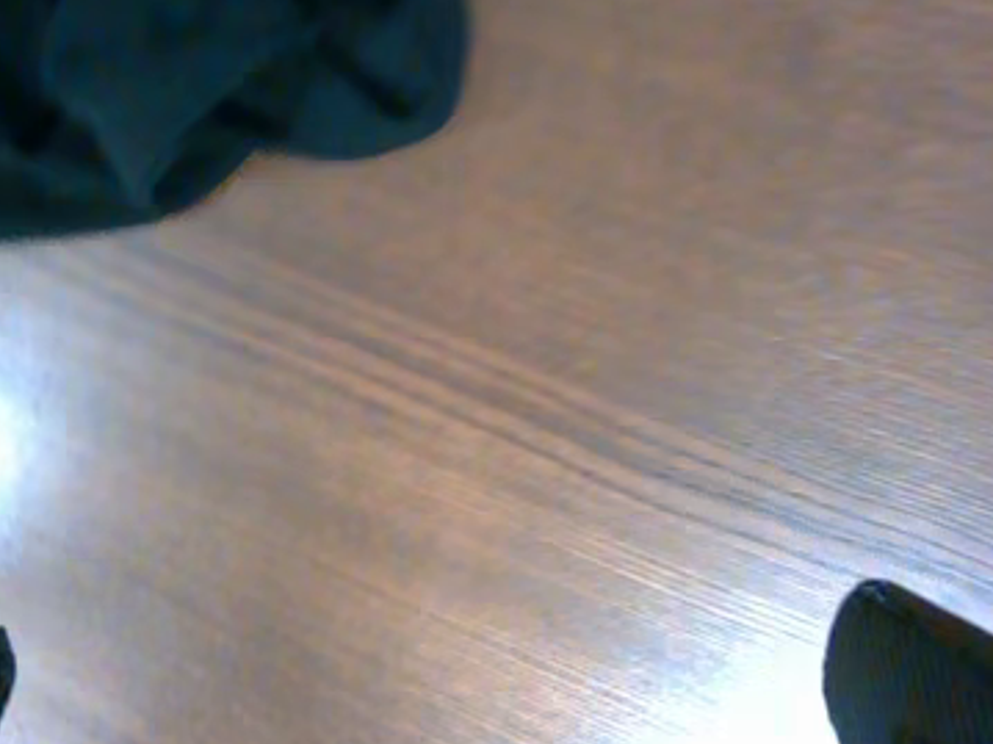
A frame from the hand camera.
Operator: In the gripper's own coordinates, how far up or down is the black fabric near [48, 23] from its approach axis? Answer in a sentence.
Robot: The up/down offset of the black fabric near [48, 23] from the tool axis, in the tool frame, is 27 mm up.
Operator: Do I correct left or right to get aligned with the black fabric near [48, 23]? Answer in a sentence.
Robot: In this image, the black fabric near [48, 23] sits on the gripper's left.
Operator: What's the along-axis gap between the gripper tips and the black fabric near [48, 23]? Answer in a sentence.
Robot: Along the gripper's pointing direction, the black fabric near [48, 23] lies ahead of the fingertips by 278 mm.
